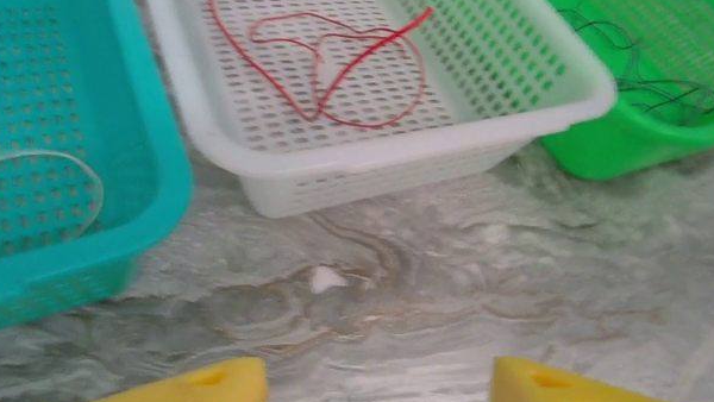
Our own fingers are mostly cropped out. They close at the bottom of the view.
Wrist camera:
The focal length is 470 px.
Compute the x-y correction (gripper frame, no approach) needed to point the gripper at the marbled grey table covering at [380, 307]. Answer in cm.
Move the gripper 0.2 centimeters right and 11.0 centimeters down.
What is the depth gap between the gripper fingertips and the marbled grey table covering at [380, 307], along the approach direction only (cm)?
Roughly 16.7 centimeters.
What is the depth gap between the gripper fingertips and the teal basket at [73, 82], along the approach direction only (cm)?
Roughly 26.5 centimeters.
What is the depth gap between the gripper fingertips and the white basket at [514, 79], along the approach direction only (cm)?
Roughly 29.1 centimeters.
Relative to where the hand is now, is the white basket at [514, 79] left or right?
Right for the white basket at [514, 79].
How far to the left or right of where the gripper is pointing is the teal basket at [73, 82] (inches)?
That's 8.5 inches left.
